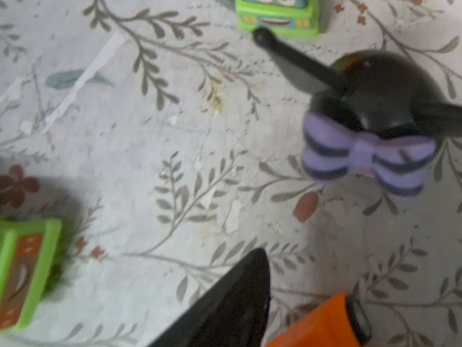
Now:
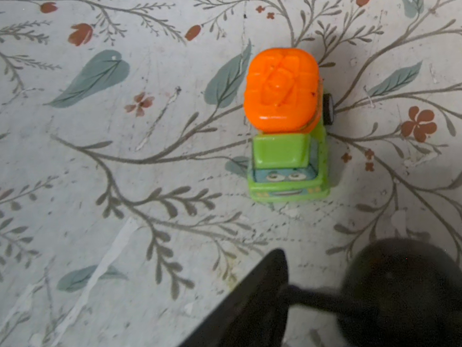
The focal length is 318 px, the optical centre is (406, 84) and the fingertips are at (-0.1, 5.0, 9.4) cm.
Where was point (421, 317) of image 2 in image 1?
[395, 99]
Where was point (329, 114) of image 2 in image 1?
out of view
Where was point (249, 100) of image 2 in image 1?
out of view
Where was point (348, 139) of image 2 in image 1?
out of view
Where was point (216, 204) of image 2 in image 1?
[203, 32]
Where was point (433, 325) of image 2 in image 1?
[406, 107]
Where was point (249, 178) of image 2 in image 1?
[237, 0]
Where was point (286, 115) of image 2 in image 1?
out of view
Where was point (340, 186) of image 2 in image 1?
[329, 33]
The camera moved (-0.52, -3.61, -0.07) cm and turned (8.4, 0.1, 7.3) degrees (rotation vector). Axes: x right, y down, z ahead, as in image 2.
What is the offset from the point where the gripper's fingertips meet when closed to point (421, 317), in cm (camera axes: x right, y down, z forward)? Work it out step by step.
Match in image 1: (395, 99)
Lens distortion: small
Without the rotation = (395, 99) rotated by (-8.4, -0.1, -7.3) degrees = (399, 148)
Disparity in y = 148 − 317 = -169 px
Pixels from centre = 148 − 84 = 64 px
Depth = (focal length × move down − pixels from centre × move ahead) ÷ disparity = (318 × (-3.61) − 64 × (-0.07)) ÷ (-169) = (-1147.98 − (-4.48)) ÷ (-169) = -1143.5 ÷ (-169) = 6.8 cm
Right of the camera ≈ 0.3 cm
Down from the camera ≈ 4.7 cm
Offset = (right, down, depth) − fingertips = (0.3, 4.7, 6.8) − (-0.1, 5.0, 9.4) = (0.4, -0.3, -2.6) cm
Between the fingers? maybe
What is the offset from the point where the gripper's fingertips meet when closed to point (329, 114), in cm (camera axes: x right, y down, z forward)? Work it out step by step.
Match in image 1: out of view, so can't triangulate
Depth ≈ 13.7 cm
Right of the camera = (x − centre x) × depth ÷ focal length = (329 − 406) × 13.7 ÷ 318 = -3.3 cm
Down from the camera = (y − centre y) × depth ÷ focal length = (114 − 84) × 13.7 ÷ 318 = 1.3 cm
Offset = (right, down, depth) − fingertips = (-3.3, 1.3, 13.7) − (-0.1, 5.0, 9.4) = (-3.2, -3.7, 4.3) cm
Between the fingers? no
